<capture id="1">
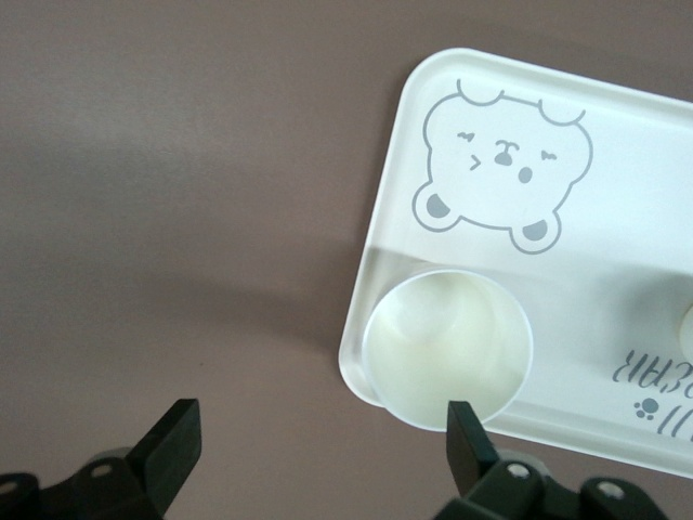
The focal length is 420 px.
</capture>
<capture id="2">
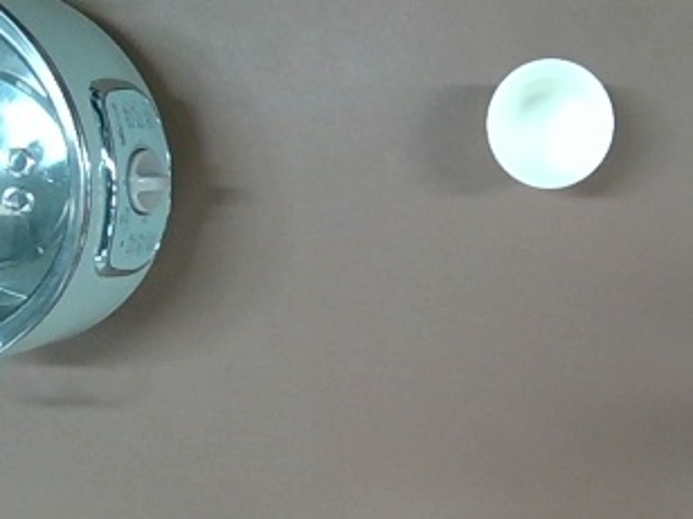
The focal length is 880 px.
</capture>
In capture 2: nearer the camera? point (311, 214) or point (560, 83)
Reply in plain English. Out of point (311, 214) and point (560, 83), closest to the camera is point (560, 83).
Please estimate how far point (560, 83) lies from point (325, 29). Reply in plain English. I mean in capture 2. Going straight from point (560, 83) to point (325, 29) covers 7.3 inches.
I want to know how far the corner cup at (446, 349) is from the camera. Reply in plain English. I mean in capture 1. The corner cup at (446, 349) is at a depth of 10.5 inches.
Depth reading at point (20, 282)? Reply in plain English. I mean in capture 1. Point (20, 282) appears at a camera distance of 10.9 inches.
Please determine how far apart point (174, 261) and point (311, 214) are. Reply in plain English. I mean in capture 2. In the real scene, point (174, 261) and point (311, 214) are separated by 4.3 inches, point to point.
